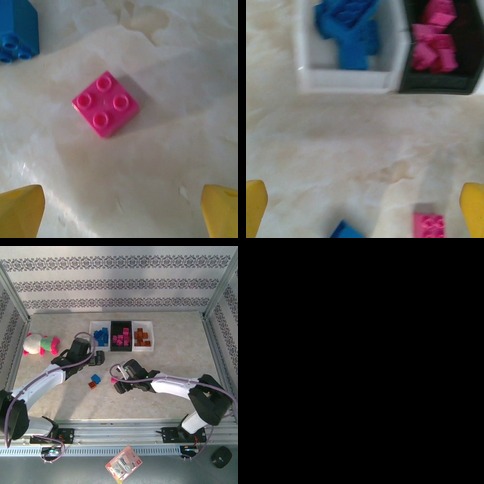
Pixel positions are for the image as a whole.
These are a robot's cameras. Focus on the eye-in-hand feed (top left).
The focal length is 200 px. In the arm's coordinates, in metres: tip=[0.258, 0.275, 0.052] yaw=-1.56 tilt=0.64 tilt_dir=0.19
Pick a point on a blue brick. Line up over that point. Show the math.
Blue brick: at (6, 30)
Going straight down, the gripper lands at: (130, 183)
Error right in the picture ≈ -0.076 m
Error up in the picture ≈ 0.098 m
Picture right, in the arm's axes = (cos(yaw), sin(yaw)) = (cos(-1.56), sin(-1.56)) = (0.011, -1.000)
Picture up, in the arm's axes = (-sin(yaw), cos(yaw)) = (1.000, 0.011)
Move = error right × picture right + error up × picture up = -0.076 × (0.011, -1.000) + 0.098 × (1.000, 0.011) = (0.097, 0.077) m
Goal = tip + move = (0.258, 0.275) + (0.097, 0.077) = (0.355, 0.352) m
Length of the move = √(0.097² + 0.077²) = 0.124 m
Already lined up (within 0.02 m)? 0.124 ≥ 0.02, so no
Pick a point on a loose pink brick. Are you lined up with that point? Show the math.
Loose pink brick: at (106, 103)
Going straight down, the gripper lands at: (130, 183)
Error right in the picture ≈ -0.012 m
Error up in the picture ≈ 0.050 m
Picture right, in the arm's axes = (cos(yaw), sin(yaw)) = (cos(-1.56), sin(-1.56)) = (0.011, -1.000)
Picture up, in the arm's axes = (-sin(yaw), cos(yaw)) = (1.000, 0.011)
Move = error right × picture right + error up × picture up = -0.012 × (0.011, -1.000) + 0.050 × (1.000, 0.011) = (0.050, 0.013) m
Goal = tip + move = (0.258, 0.275) + (0.050, 0.013) = (0.308, 0.288) m
Length of the move = √(0.050² + 0.013²) = 0.052 m
Lined up (within 0.02 m)? 0.052 ≥ 0.02, so no
